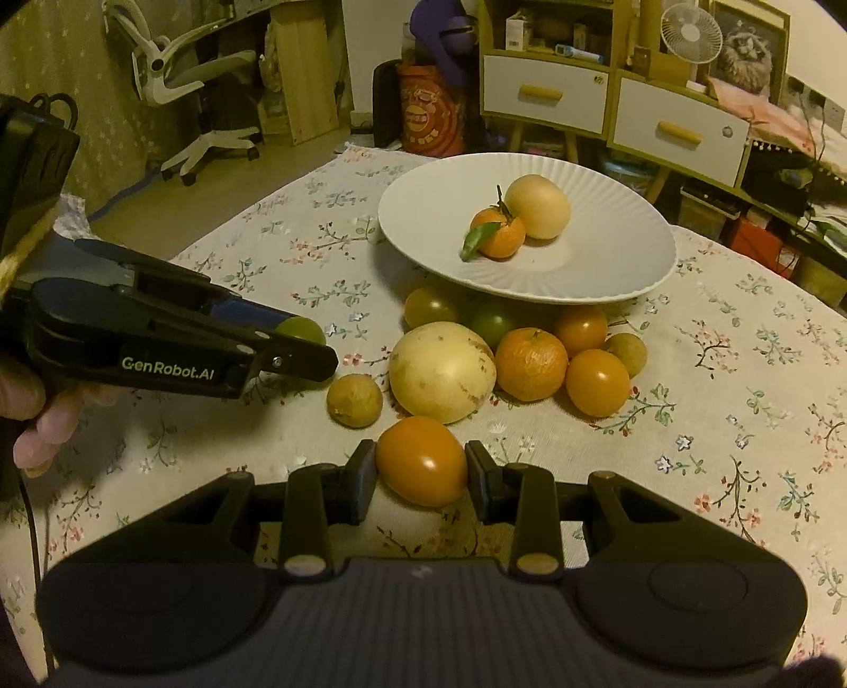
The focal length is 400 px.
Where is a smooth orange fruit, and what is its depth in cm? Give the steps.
Position in the image: (422, 459)
Edge pixels: (392, 425), (453, 502)
Size in the image = sqrt((453 - 392)**2 + (502 - 425)**2) = 98 px
True size ~ 3.5 cm
Depth = focal length * true size / size in the image = 400 * 3.5 / 98 = 14.3 cm
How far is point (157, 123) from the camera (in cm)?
139.5
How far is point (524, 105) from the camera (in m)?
0.93
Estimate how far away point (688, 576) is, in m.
0.04
